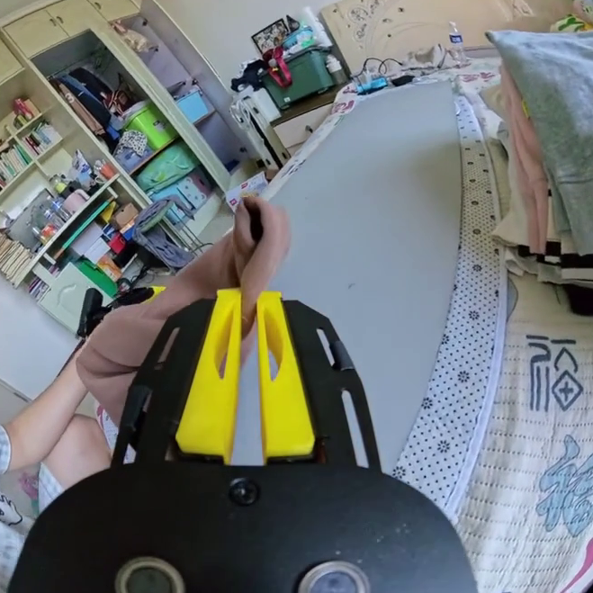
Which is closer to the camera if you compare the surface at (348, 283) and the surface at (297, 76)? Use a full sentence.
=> In the comparison between the surface at (348, 283) and the surface at (297, 76), the closer to the camera is the surface at (348, 283).
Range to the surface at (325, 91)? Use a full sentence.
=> The distance from the camera to the surface at (325, 91) is 1.56 m.
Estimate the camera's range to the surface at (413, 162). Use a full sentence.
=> In this image, the depth of the surface at (413, 162) is roughly 0.47 m.
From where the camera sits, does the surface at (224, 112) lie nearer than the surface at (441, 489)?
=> No
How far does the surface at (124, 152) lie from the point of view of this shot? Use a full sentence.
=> From the look of it, the surface at (124, 152) is 1.67 m from the camera.
